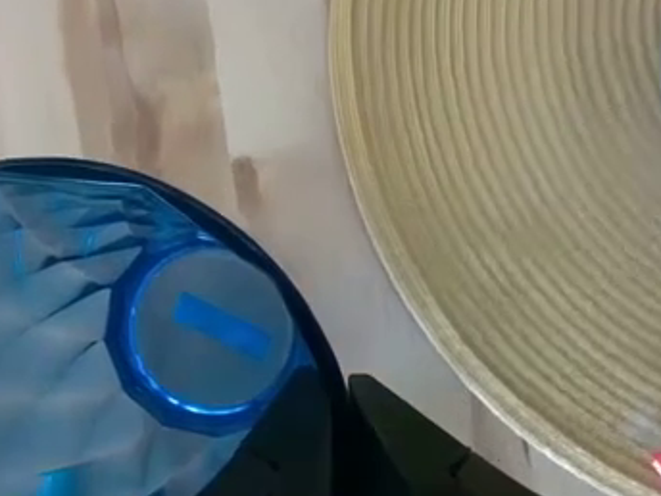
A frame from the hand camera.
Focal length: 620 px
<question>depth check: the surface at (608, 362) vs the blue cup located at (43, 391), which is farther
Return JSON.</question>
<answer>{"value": "surface at (608, 362)"}</answer>
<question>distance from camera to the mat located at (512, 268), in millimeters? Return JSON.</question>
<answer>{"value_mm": 221}</answer>
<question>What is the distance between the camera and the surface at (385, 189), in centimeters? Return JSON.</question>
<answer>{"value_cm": 22.6}</answer>
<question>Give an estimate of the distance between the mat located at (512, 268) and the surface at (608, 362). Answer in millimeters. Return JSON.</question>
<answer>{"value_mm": 45}</answer>
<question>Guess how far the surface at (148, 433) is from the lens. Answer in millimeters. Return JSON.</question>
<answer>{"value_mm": 114}</answer>
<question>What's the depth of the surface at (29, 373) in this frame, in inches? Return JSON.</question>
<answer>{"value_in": 4.3}</answer>
